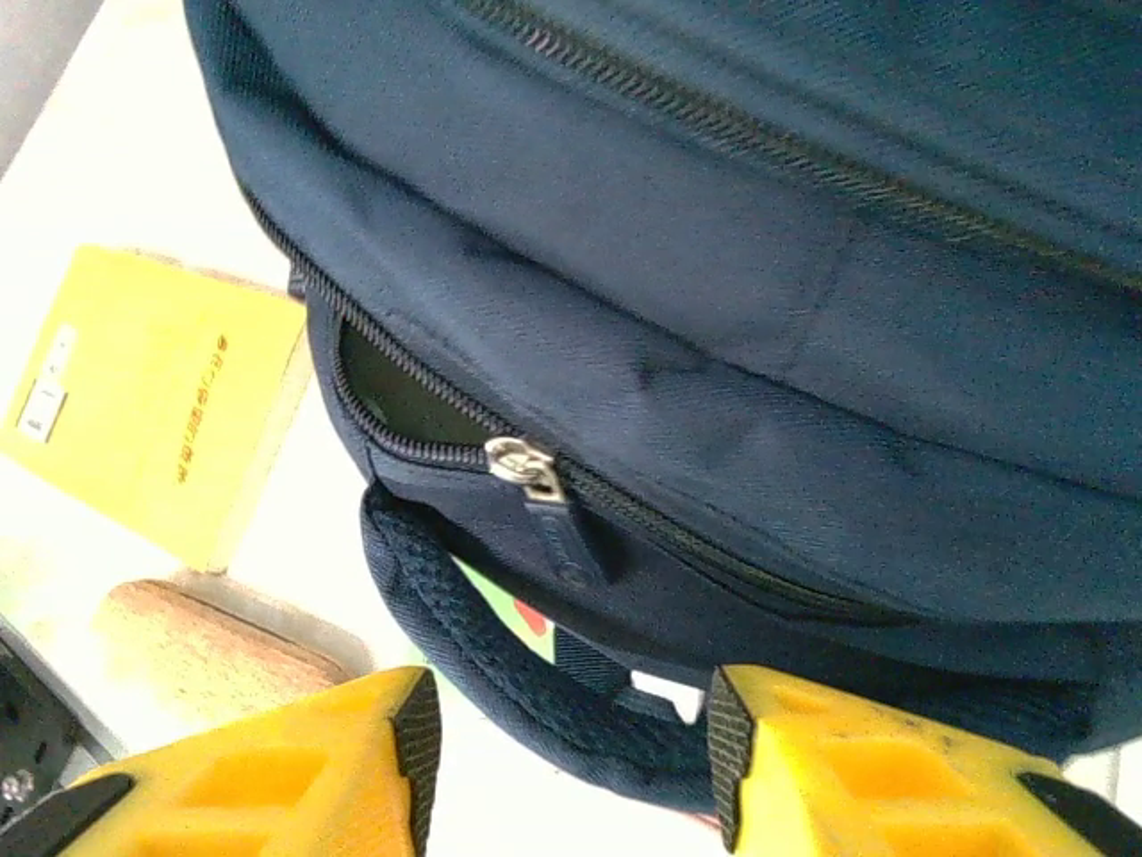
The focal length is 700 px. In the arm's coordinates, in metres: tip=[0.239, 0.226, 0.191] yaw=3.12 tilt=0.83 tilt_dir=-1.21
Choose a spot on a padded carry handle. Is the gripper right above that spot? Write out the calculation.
Padded carry handle: pixel (464, 625)
Going straight down, the gripper lands at: (689, 682)
Gap right in the image: about -0.037 m
Gap up in the image: about 0.011 m
Image right, in the arm's axes = (cos(yaw), sin(yaw)) = (cos(3.12), sin(3.12)) = (-1.000, 0.022)
Image up, in the arm's axes = (-sin(yaw), cos(yaw)) = (-0.022, -1.000)
Move = gap right * image right + gap up * image up = -0.037 * (-1.000, 0.022) + 0.011 * (-0.022, -1.000) = (0.037, -0.012) m
Goal = tip + move = (0.239, 0.226) + (0.037, -0.012) = (0.276, 0.214) m
Length of the move = sqrt(0.037^2 + (-0.012)^2) = 0.039 m
Lined up (within 0.02 m)? 0.039 >= 0.02, so no
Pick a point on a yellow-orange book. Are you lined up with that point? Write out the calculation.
Yellow-orange book: pixel (152, 402)
Going straight down, the gripper lands at: (689, 682)
Gap right in the image: about -0.313 m
Gap up in the image: about 0.139 m
Image right, in the arm's axes = (cos(yaw), sin(yaw)) = (cos(3.12), sin(3.12)) = (-1.000, 0.022)
Image up, in the arm's axes = (-sin(yaw), cos(yaw)) = (-0.022, -1.000)
Move = gap right * image right + gap up * image up = -0.313 * (-1.000, 0.022) + 0.139 * (-0.022, -1.000) = (0.310, -0.146) m
Goal = tip + move = (0.239, 0.226) + (0.310, -0.146) = (0.549, 0.080) m
Length of the move = sqrt(0.310^2 + (-0.146)^2) = 0.343 m
Lined up (within 0.02 m)? 0.343 >= 0.02, so no
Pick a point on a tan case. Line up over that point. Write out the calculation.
Tan case: pixel (197, 652)
Going straight down, the gripper lands at: (689, 682)
Gap right in the image: about -0.234 m
Gap up in the image: about 0.007 m
Image right, in the arm's axes = (cos(yaw), sin(yaw)) = (cos(3.12), sin(3.12)) = (-1.000, 0.022)
Image up, in the arm's axes = (-sin(yaw), cos(yaw)) = (-0.022, -1.000)
Move = gap right * image right + gap up * image up = -0.234 * (-1.000, 0.022) + 0.007 * (-0.022, -1.000) = (0.234, -0.012) m
Goal = tip + move = (0.239, 0.226) + (0.234, -0.012) = (0.473, 0.214) m
Length of the move = sqrt(0.234^2 + (-0.012)^2) = 0.234 m
Already lined up (within 0.02 m)? 0.234 >= 0.02, so no
